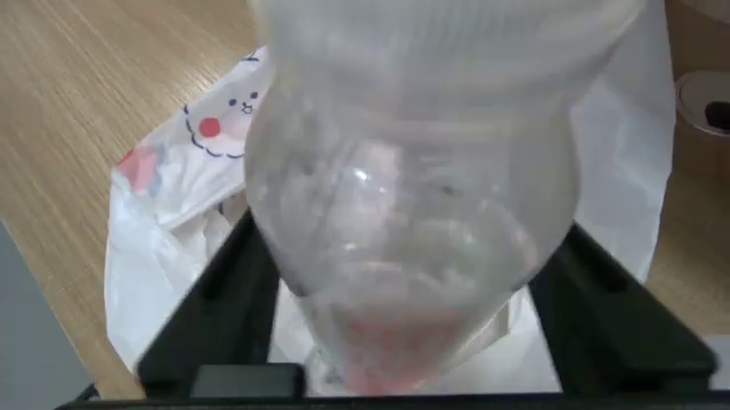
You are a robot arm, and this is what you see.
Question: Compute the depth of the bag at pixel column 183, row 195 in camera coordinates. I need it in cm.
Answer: 18.2 centimeters.

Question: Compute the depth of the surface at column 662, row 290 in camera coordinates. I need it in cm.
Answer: 19.0 centimeters.

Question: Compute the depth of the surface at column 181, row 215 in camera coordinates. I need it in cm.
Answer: 17.9 centimeters.

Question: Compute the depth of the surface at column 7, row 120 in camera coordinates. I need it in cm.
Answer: 27.4 centimeters.

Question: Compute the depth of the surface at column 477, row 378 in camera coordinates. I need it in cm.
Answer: 14.0 centimeters.

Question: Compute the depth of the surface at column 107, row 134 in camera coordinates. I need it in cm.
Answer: 26.1 centimeters.

